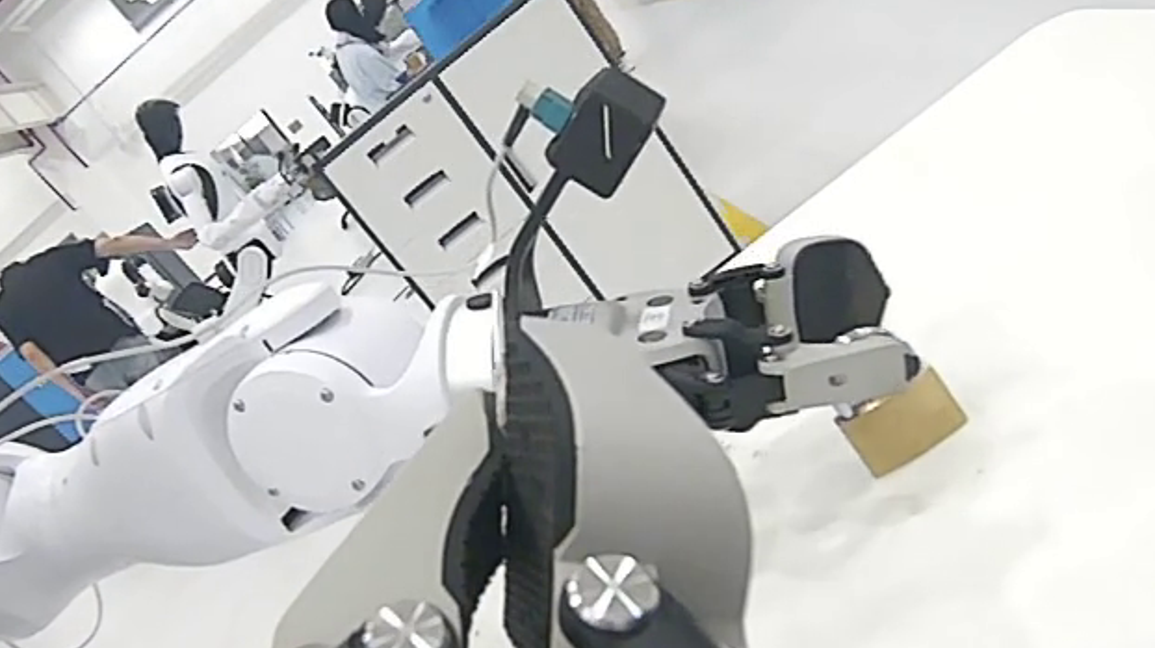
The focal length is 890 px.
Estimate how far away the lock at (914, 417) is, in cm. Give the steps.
Physical size: about 4.4 cm
Edge pixels: (859, 454), (952, 393)
Apparent size = sqrt((952 - 859)^2 + (454 - 393)^2) = 111 px
Distance = focal length * physical size / apparent size = 890 * 4.4 / 111 = 35.3 cm
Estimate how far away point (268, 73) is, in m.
5.684
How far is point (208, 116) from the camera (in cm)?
566.6
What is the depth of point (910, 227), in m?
0.518
